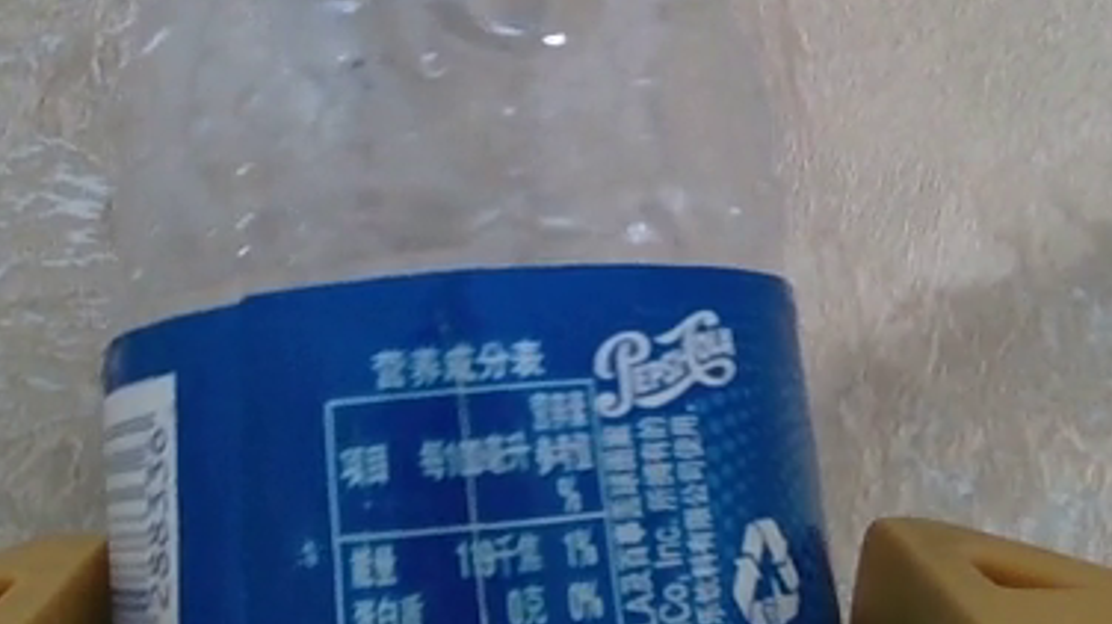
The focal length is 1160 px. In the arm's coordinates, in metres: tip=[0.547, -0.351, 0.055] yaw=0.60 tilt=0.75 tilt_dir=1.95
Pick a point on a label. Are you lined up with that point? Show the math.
Label: at (427, 489)
Where the gripper would land if it went straight down: (483, 576)
Gap right in the picture ≈ -0.009 m
Gap up in the picture ≈ 0.006 m
Picture right, in the arm's axes = (cos(yaw), sin(yaw)) = (cos(0.60), sin(0.60)) = (0.825, 0.565)
Picture up, in the arm's axes = (-sin(yaw), cos(yaw)) = (-0.565, 0.825)
Move = gap right × picture right + gap up × picture up = -0.009 × (0.825, 0.565) + 0.006 × (-0.565, 0.825) = (-0.011, 0.000) m
Goal = tip + move = (0.547, -0.351) + (-0.011, 0.000) = (0.536, -0.351) m
Length of the move = √((-0.011)² + 0.000²) = 0.011 m
Lined up (within 0.02 m)? 0.011 < 0.02, so yes
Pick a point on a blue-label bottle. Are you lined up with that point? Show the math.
Blue-label bottle: at (427, 193)
Where the gripper would land if it went straight down: (483, 576)
Gap right in the picture ≈ -0.009 m
Gap up in the picture ≈ 0.026 m
Picture right, in the arm's axes = (cos(yaw), sin(yaw)) = (cos(0.60), sin(0.60)) = (0.825, 0.565)
Picture up, in the arm's axes = (-sin(yaw), cos(yaw)) = (-0.565, 0.825)
Move = gap right × picture right + gap up × picture up = -0.009 × (0.825, 0.565) + 0.026 × (-0.565, 0.825) = (-0.022, 0.016) m
Goal = tip + move = (0.547, -0.351) + (-0.022, 0.016) = (0.525, -0.335) m
Length of the move = √((-0.022)² + 0.016²) = 0.027 m
Lined up (within 0.02 m)? 0.027 ≥ 0.02, so no
